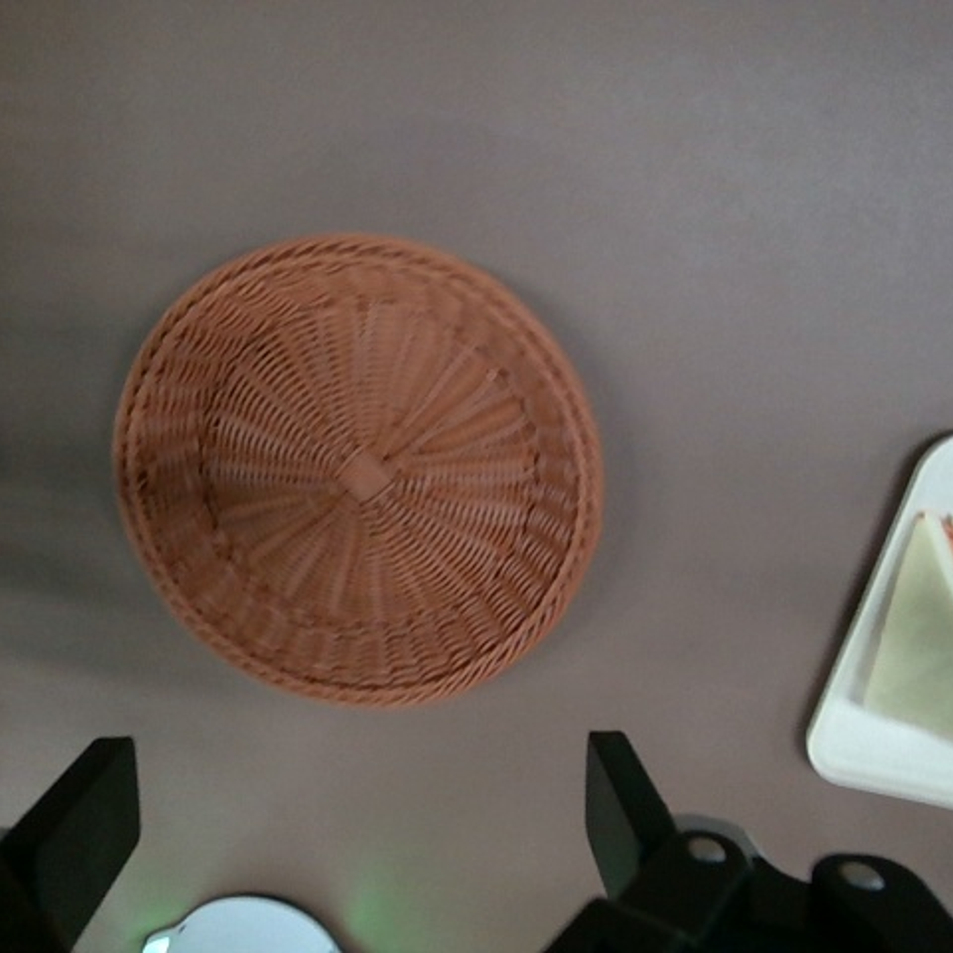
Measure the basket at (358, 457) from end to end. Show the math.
Actual size: about 28.9 cm
Opposite edges: (116, 470), (600, 470)
Size in pixels = 600 - 116 = 484 px
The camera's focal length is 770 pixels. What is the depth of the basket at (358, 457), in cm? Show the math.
Depth = focal length * actual size / size in pixels = 770 * 28.9 / 484 = 46.0 cm
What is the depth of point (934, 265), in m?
0.454
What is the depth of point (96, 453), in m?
0.523
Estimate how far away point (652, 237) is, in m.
0.459
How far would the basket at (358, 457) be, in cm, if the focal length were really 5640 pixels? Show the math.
Depth = focal length * actual size / size in pixels = 5640 * 28.9 / 484 = 336.8 cm
